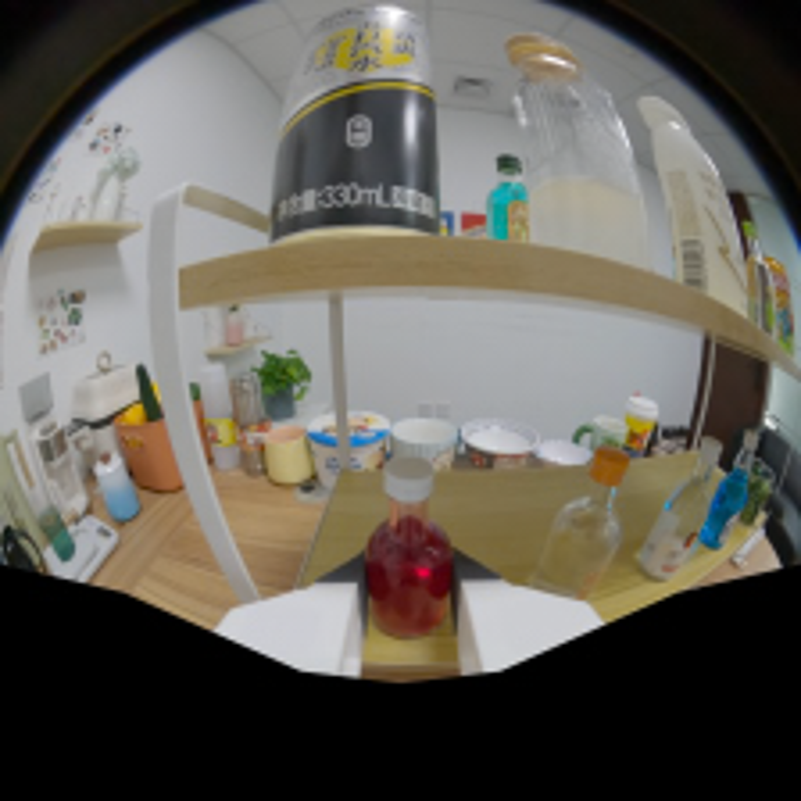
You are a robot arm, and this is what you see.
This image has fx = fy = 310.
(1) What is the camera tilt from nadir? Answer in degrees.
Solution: 73°
